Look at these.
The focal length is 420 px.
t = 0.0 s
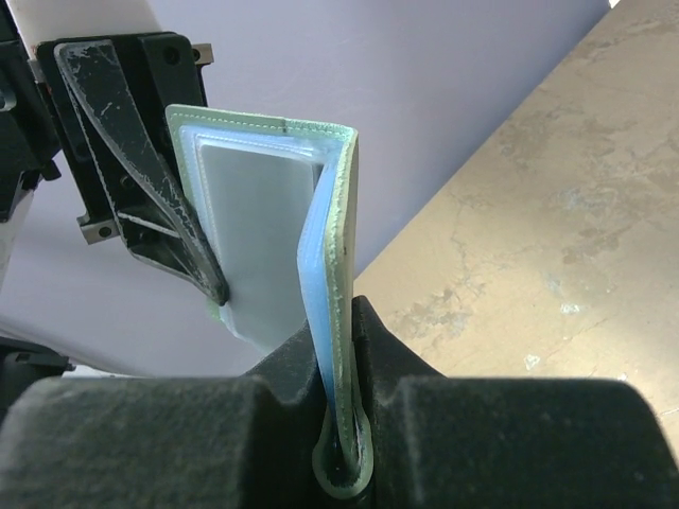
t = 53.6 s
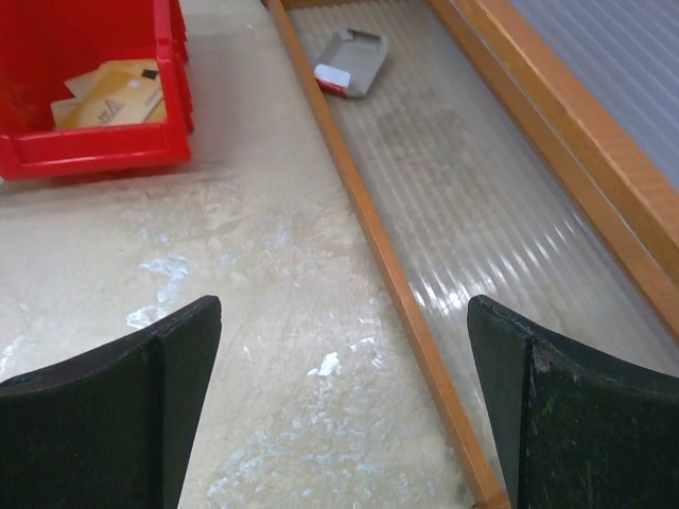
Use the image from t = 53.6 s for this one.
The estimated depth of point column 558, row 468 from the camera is 3 in.
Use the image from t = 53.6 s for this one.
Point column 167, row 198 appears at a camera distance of 12 in.
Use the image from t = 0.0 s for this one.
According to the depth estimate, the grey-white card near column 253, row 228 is 6 in from the camera.
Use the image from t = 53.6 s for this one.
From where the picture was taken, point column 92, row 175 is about 12 in away.
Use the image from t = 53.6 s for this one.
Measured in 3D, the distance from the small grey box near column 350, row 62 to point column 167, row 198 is 8 in.
